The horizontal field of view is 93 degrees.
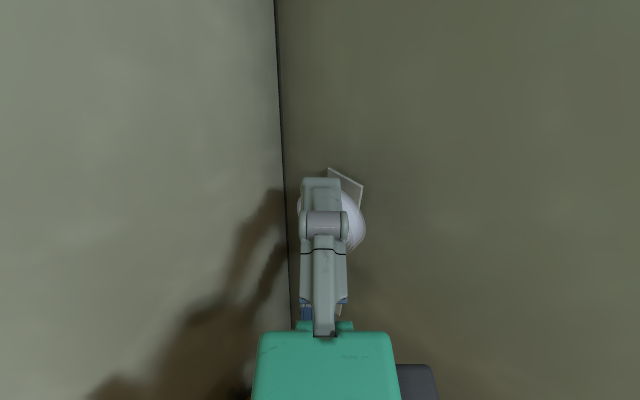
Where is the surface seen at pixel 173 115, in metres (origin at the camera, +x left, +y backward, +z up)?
(0.072, -0.148, 0.041)

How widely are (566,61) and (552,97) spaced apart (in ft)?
0.04

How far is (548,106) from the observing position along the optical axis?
0.344 feet

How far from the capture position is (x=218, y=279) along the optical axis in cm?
24.1

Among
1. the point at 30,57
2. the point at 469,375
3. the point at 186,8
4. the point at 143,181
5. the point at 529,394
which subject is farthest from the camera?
the point at 469,375

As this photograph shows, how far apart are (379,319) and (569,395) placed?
0.12 m

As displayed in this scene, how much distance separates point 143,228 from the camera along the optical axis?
166 millimetres

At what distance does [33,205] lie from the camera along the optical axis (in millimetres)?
122

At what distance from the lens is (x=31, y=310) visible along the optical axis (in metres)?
0.14

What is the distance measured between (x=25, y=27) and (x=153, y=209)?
0.09 metres

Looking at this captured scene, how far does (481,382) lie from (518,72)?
19.9 centimetres

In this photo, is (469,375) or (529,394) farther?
(469,375)

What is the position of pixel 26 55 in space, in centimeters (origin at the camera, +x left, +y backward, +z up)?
(9.7, -10.0, 4.8)

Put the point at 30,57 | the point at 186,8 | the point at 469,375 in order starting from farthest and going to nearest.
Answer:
the point at 469,375 > the point at 186,8 > the point at 30,57

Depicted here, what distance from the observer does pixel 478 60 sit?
11.2cm

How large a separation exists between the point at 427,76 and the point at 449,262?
0.10 meters

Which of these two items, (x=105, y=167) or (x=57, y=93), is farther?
(x=105, y=167)

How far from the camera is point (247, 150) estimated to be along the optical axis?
0.20m

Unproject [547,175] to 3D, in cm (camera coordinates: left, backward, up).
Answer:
(-8.7, -11.6, 0.9)

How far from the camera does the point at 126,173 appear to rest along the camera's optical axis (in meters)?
0.14

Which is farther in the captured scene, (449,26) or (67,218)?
(67,218)

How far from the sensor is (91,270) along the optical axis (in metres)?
0.15

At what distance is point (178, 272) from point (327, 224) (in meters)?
0.12
